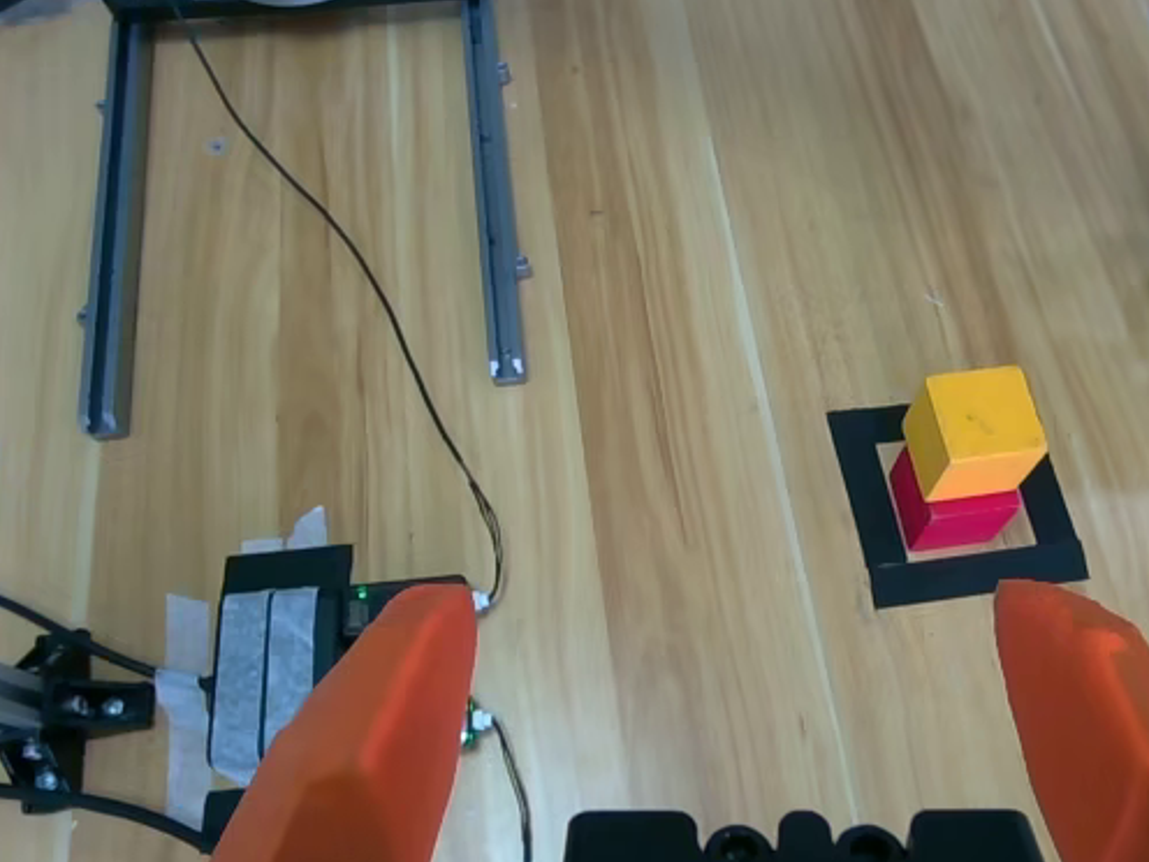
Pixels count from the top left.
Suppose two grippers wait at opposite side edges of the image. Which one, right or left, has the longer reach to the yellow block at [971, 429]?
left
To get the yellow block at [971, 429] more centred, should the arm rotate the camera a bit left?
no
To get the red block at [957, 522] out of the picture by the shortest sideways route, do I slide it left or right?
right
